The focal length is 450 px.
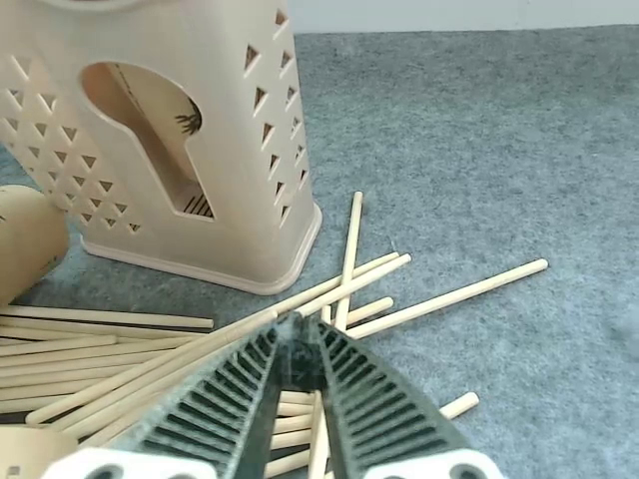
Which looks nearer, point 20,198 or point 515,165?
point 20,198

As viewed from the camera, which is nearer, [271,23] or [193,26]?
[193,26]

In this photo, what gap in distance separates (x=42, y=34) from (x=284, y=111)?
0.09 metres

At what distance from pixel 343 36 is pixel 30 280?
1.070 ft

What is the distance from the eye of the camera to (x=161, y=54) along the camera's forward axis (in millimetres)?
142

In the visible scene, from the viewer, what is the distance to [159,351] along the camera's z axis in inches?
8.55

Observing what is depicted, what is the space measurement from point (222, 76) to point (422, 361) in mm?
151

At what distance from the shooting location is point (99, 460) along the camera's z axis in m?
0.07

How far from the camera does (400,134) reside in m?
0.32

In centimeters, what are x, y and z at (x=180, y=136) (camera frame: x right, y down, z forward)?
(-6.0, -4.1, 18.0)

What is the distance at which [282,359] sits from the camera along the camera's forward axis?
0.376ft

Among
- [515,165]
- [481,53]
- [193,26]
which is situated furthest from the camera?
[481,53]

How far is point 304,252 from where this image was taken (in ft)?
0.83

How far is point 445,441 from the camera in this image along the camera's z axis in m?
0.08

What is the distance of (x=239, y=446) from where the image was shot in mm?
82

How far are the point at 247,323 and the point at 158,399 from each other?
0.05 m

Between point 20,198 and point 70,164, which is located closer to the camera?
point 70,164

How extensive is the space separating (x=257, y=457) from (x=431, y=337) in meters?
0.15

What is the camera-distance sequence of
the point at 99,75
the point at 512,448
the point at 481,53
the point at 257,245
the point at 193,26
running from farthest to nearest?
1. the point at 481,53
2. the point at 257,245
3. the point at 512,448
4. the point at 99,75
5. the point at 193,26

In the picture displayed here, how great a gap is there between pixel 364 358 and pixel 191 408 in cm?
4.2

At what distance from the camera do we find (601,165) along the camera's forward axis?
0.29 m

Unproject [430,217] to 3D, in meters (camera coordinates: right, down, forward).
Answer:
(0.060, -0.014, 0.270)

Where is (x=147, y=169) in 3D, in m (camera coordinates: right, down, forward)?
(-0.078, -0.030, 0.191)
